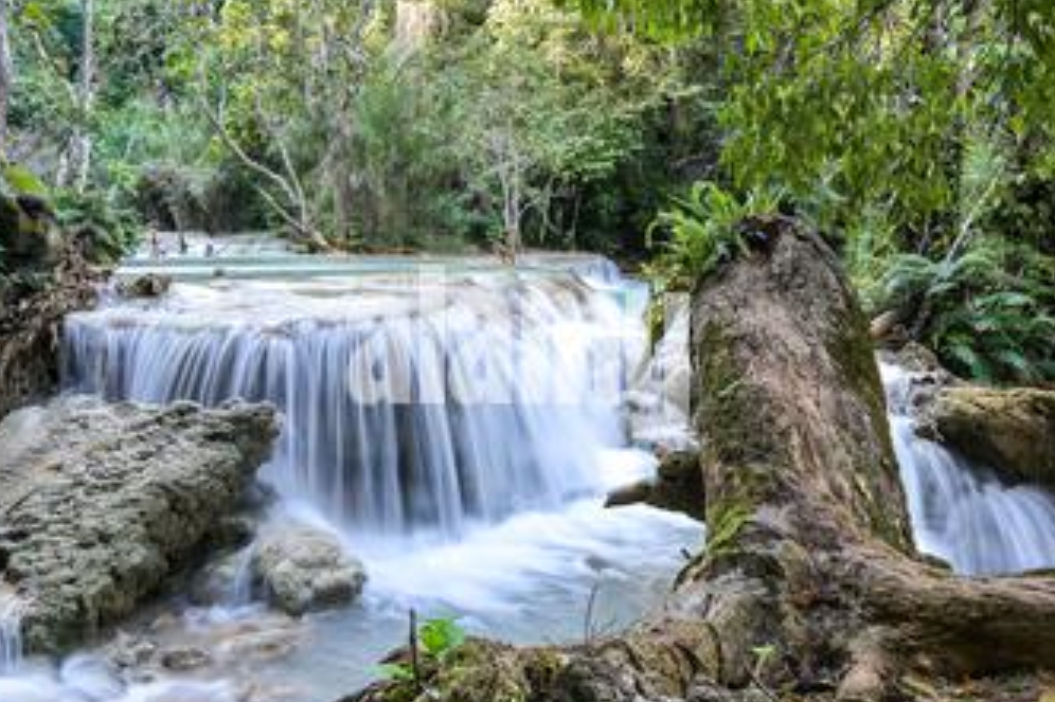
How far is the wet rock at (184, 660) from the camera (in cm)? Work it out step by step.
Opposite edges: (160, 662), (210, 658)
Actual size: about 25.8 cm
Size in the image = sqrt((210 - 160)^2 + (662 - 658)^2) = 50 px
Focal length: about 930 px
Distance from the camera = focal length * actual size / size in the image = 930 * 25.8 / 50 = 479.9 cm
